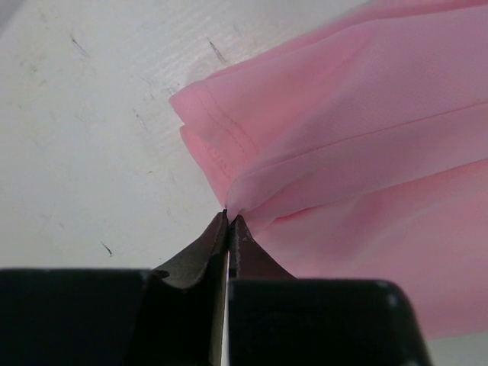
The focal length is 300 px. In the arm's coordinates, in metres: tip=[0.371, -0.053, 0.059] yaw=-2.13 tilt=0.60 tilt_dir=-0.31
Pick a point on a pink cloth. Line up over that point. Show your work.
Pink cloth: pixel (343, 139)
Going straight down, the gripper lands at: (239, 204)
Gap right in the picture ≈ 0.055 m
Gap up in the picture ≈ 0.038 m
Picture right, in the arm's axes = (cos(yaw), sin(yaw)) = (cos(-2.13), sin(-2.13)) = (-0.531, -0.848)
Picture up, in the arm's axes = (-sin(yaw), cos(yaw)) = (0.848, -0.531)
Move = gap right × picture right + gap up × picture up = 0.055 × (-0.531, -0.848) + 0.038 × (0.848, -0.531) = (0.003, -0.067) m
Target = tip + move = (0.371, -0.053) + (0.003, -0.067) = (0.374, -0.120) m
Length of the move = √(0.003² + (-0.067)²) = 0.067 m
Lined up already (within 0.02 m)? 0.067 ≥ 0.02, so no
